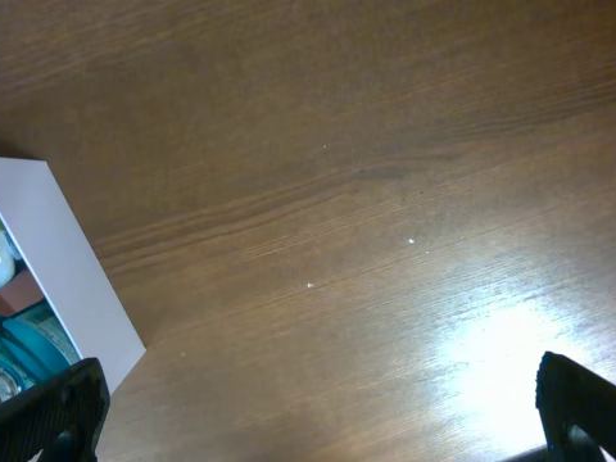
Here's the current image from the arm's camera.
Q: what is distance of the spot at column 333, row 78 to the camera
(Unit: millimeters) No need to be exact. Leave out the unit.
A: 362
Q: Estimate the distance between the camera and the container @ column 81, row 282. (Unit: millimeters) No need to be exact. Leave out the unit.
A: 324
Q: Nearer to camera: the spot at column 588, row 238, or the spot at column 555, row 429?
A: spot at column 555, row 429
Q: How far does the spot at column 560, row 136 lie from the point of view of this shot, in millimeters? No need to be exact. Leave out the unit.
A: 380
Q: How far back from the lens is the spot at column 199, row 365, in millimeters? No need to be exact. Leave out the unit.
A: 386
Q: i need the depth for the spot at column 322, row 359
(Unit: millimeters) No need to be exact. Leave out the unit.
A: 393
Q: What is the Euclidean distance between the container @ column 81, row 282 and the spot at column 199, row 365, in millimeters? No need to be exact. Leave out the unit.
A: 130
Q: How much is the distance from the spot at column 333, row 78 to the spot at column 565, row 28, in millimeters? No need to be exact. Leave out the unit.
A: 214
